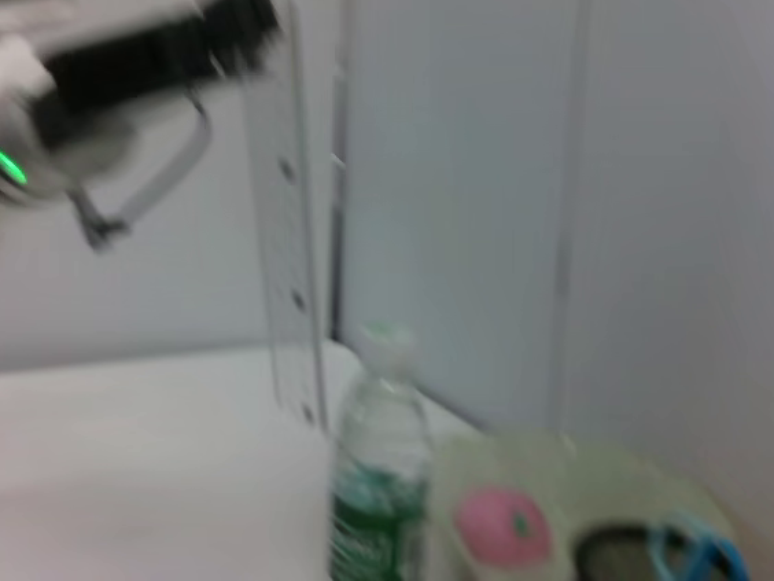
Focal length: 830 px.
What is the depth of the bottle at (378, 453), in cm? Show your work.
Real size: about 5.5 cm
Endpoints: (336, 450), (429, 458)
Apparent size = sqrt((429 - 336)^2 + (458 - 450)^2) = 93 px
Depth = focal length * real size / apparent size = 830 * 5.5 / 93 = 49.1 cm
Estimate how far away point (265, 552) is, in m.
0.584
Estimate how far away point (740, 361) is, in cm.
57.3
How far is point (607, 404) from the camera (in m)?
0.684
